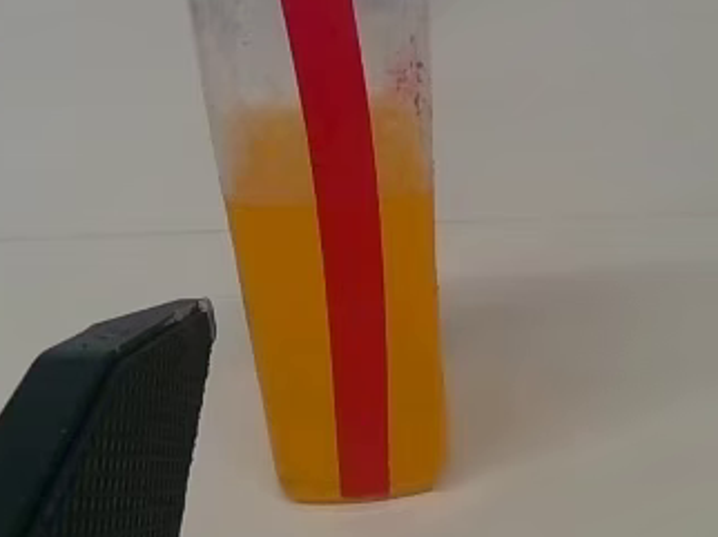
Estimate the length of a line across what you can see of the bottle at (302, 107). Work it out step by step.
Actual size ≈ 4.0 cm
Opposite edges: (207, 111), (428, 103)
Size in the image = √((428 − 207)² + (111 − 103)²) = 221 px
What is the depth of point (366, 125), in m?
0.157
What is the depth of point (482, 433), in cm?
21.7
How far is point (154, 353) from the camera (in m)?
0.084
